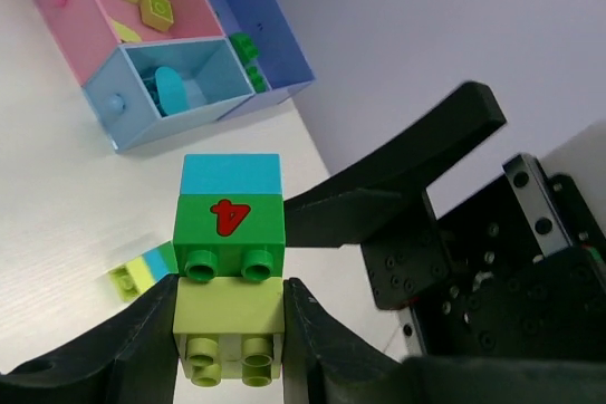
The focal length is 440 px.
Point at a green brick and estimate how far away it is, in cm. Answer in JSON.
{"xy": [250, 252], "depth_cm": 12.0}
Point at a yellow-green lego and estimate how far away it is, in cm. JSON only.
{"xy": [228, 329], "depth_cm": 11.8}
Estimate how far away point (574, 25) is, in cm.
53.5
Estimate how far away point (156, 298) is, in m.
0.12
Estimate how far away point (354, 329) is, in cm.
64.5
